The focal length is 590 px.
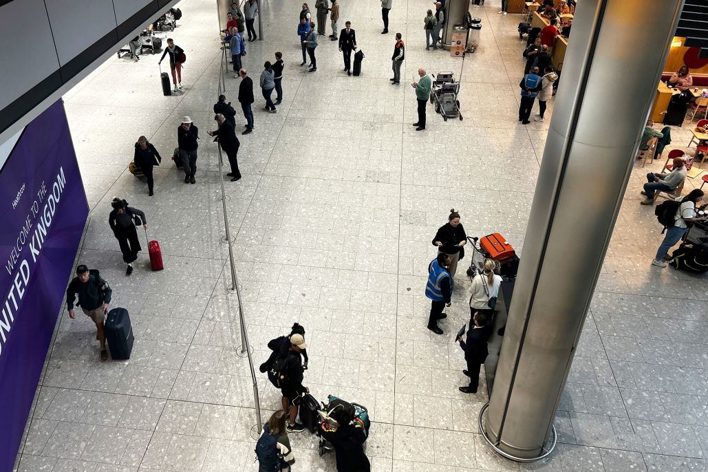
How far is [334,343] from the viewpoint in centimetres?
865

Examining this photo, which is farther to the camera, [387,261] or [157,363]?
[387,261]

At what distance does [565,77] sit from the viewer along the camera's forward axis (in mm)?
5069

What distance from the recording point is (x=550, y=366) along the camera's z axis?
21.0ft

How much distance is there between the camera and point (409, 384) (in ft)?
26.5

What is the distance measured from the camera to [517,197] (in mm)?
12313

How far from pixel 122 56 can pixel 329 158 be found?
10.1 m

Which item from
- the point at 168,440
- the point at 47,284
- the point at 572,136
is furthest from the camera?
the point at 47,284

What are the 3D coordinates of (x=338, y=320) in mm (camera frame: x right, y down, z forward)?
(-232, 1293, 9085)

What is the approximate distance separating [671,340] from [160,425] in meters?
7.41

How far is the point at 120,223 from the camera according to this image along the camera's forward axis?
9.55 meters

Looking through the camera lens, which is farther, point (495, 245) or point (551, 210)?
point (495, 245)

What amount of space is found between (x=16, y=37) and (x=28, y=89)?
0.49m

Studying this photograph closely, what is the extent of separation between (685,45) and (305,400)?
11423 mm

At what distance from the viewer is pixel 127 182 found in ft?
41.1

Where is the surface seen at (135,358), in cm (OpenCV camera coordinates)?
(-310, 174, 835)

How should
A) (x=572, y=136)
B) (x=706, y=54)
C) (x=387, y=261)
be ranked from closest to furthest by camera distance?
(x=572, y=136), (x=387, y=261), (x=706, y=54)

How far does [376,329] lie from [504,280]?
210 centimetres

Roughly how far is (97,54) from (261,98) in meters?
9.47

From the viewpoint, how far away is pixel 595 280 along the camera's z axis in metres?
5.82

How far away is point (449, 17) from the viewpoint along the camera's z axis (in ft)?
68.2

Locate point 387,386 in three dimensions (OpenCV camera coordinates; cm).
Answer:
(46, 203, 802)

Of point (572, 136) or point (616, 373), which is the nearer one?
point (572, 136)
